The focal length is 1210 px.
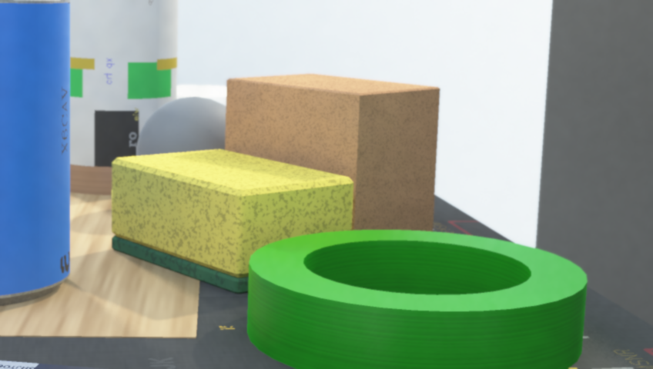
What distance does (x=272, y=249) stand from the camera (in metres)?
0.42

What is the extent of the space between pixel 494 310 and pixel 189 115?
0.848 feet

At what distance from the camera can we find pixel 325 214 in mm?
471

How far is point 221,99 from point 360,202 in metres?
1.12

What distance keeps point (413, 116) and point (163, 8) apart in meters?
0.18

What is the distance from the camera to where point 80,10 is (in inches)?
24.39

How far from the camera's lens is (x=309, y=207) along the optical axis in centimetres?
46.5

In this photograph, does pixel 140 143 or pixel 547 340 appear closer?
pixel 547 340

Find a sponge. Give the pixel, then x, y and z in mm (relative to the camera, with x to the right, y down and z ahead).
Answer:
[219,210], at (-40, 10, 452)

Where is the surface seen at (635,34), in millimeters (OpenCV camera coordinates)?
(189, -92, 739)

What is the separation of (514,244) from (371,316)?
10.7cm

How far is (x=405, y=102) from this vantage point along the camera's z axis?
51.6 cm

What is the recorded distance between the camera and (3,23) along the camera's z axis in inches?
15.86

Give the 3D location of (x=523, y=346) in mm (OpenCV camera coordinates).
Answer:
(59, 48, 361)

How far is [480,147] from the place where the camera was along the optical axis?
3467mm

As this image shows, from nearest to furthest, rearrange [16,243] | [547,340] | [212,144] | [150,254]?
[547,340]
[16,243]
[150,254]
[212,144]

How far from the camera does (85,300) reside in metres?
0.43

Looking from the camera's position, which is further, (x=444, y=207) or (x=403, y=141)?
(x=444, y=207)
